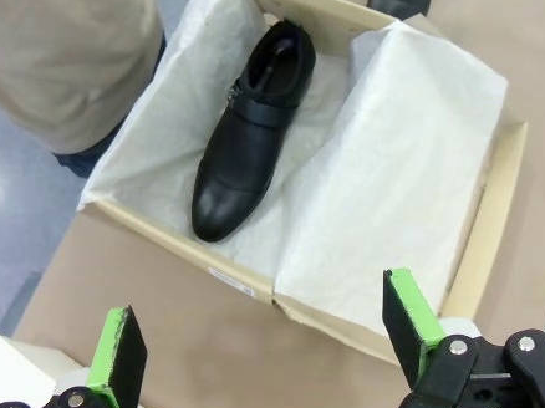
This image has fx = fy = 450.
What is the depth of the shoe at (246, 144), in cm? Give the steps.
True size ≈ 26.6 cm
Opposite edges: (208, 240), (294, 25)
Size in pixels = √((294 - 208)² + (240 - 25)²) = 232 px
Distance = focal length × true size / size in pixels = 450 × 26.6 / 232 = 51.6 cm
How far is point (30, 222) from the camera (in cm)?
161.2
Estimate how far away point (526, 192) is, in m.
0.495
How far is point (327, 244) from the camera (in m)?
0.397
